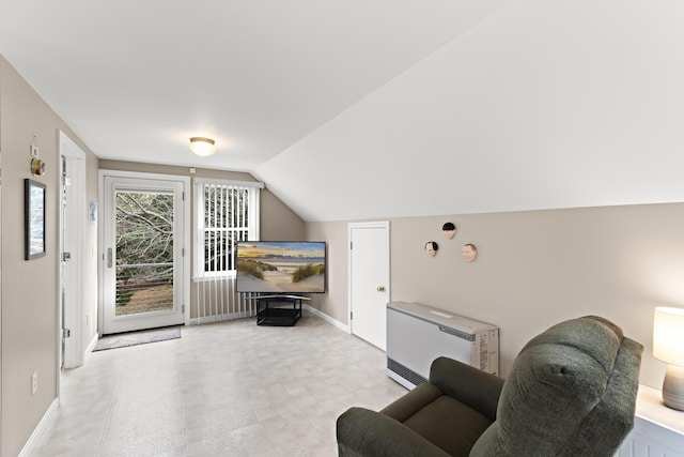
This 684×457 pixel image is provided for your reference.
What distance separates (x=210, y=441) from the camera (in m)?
2.12

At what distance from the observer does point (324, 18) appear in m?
1.42

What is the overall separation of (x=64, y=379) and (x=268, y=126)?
9.94ft

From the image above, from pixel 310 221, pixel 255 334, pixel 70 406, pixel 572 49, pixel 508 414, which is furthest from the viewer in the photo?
pixel 310 221

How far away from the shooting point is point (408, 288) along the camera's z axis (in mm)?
3332

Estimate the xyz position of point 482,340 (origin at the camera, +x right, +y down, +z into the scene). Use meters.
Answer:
(1.01, 0.81, 2.30)

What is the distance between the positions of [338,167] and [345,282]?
1.78 m

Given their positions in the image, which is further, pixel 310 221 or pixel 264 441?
pixel 310 221

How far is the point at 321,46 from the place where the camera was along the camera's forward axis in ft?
5.35

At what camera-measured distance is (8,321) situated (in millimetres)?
1773

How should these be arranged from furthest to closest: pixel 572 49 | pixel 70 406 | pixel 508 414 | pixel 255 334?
pixel 255 334, pixel 70 406, pixel 572 49, pixel 508 414

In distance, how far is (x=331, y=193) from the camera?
3.95 meters

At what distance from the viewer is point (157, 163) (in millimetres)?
4430

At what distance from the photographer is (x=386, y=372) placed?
311cm

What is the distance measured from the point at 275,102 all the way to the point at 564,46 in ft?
5.73

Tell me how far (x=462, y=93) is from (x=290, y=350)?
316 centimetres

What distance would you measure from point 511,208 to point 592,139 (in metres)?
0.79

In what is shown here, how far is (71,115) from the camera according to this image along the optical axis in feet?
8.67

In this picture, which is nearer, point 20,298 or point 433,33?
point 433,33

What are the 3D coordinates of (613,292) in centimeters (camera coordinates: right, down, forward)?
(152, 36, 179)

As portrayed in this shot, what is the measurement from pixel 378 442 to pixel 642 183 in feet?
5.77

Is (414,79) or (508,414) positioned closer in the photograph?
(508,414)

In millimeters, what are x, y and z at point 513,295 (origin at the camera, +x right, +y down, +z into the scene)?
(1238, 486, 2312)
